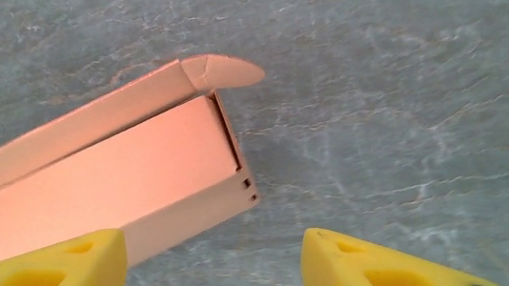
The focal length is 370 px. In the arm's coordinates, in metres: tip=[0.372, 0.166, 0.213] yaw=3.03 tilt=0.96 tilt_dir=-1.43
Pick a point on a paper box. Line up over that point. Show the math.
Paper box: at (146, 161)
Spot straight below the gripper: (311, 274)
Offset right in the image ≈ -0.047 m
Offset up in the image ≈ 0.041 m
Image right, in the arm's axes = (cos(yaw), sin(yaw)) = (cos(3.03), sin(3.03)) = (-0.994, 0.111)
Image up, in the arm's axes = (-sin(yaw), cos(yaw)) = (-0.111, -0.994)
Move = offset right * image right + offset up * image up = -0.047 * (-0.994, 0.111) + 0.041 * (-0.111, -0.994) = (0.042, -0.046) m
Target = tip + move = (0.372, 0.166) + (0.042, -0.046) = (0.414, 0.120) m
Distance to move = sqrt(0.042^2 + (-0.046)^2) = 0.062 m
Already lined up (within 0.02 m)? 0.062 >= 0.02, so no
